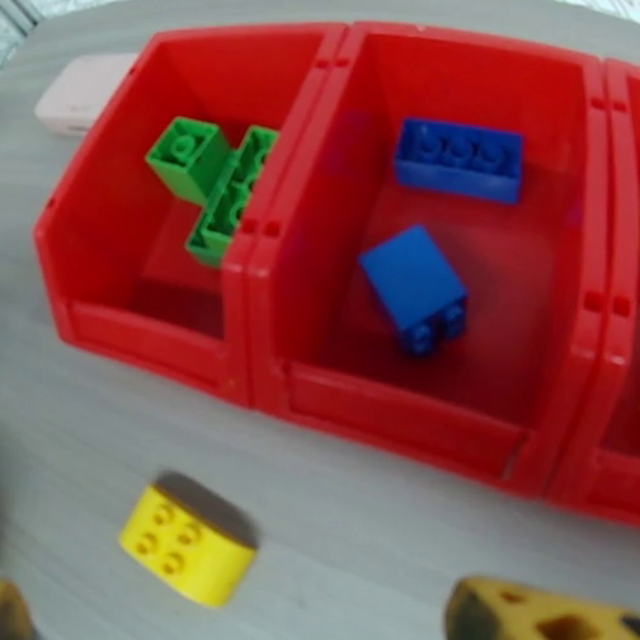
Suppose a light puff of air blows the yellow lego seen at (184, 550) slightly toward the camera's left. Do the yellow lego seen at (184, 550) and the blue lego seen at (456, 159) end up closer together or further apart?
Further apart
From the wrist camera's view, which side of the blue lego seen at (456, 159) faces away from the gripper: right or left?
Right
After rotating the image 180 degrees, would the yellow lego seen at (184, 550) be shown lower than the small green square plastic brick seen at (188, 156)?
No
